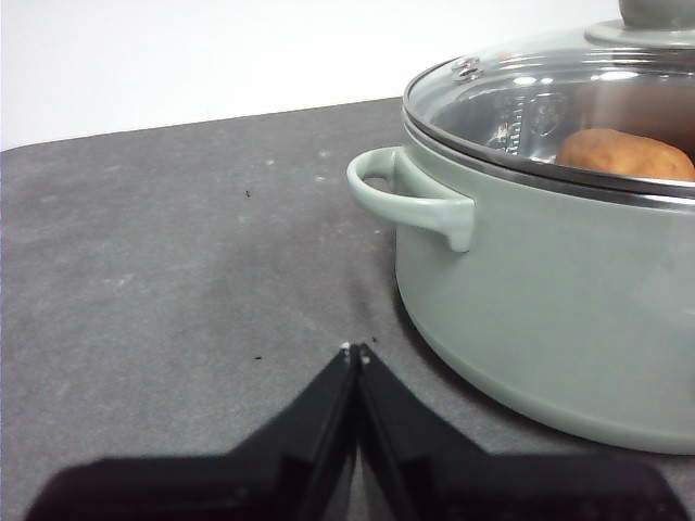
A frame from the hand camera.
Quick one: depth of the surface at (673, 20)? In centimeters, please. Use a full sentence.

The surface at (673, 20) has a depth from the camera of 21.1 cm.

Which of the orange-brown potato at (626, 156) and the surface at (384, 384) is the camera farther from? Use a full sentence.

Between the orange-brown potato at (626, 156) and the surface at (384, 384), the one lying at greater depth is the orange-brown potato at (626, 156).

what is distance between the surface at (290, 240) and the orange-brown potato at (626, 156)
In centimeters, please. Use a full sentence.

As the crow flies, the surface at (290, 240) to the orange-brown potato at (626, 156) is 25.4 cm.

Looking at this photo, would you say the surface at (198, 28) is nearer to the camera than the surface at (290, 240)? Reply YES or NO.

NO

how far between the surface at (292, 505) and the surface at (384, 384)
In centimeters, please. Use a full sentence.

A straight line from the surface at (292, 505) to the surface at (384, 384) would be 4.5 cm long.

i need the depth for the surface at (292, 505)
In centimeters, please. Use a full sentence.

The z-distance from the camera to the surface at (292, 505) is 6.2 cm.

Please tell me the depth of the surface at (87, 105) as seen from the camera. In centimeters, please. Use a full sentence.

Along the camera's viewing axis, the surface at (87, 105) is 68.0 cm out.

